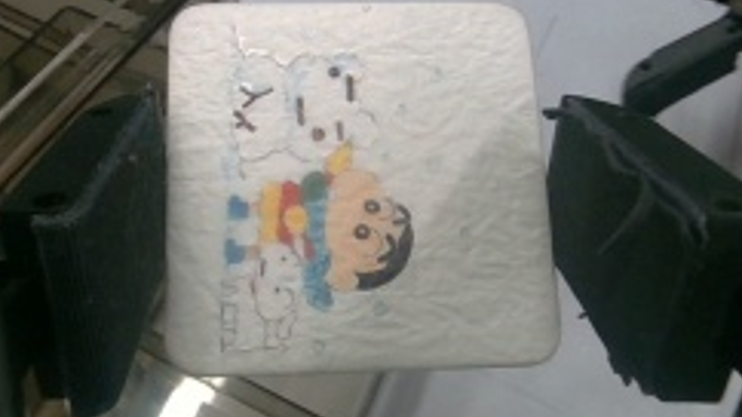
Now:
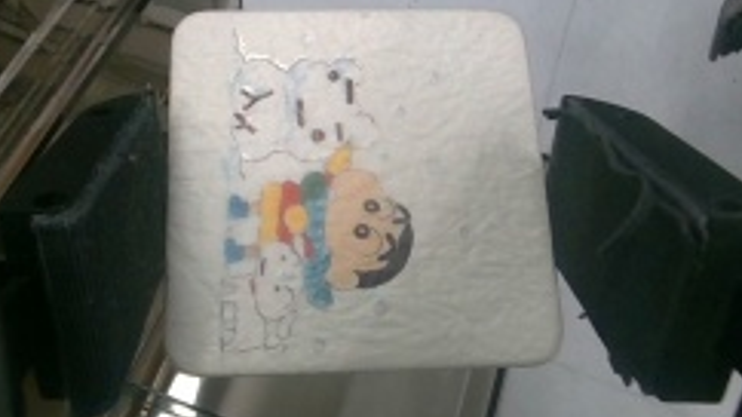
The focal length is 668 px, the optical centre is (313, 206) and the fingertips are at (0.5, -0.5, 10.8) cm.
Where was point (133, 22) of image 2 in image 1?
[143, 43]
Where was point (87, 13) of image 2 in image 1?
[110, 34]
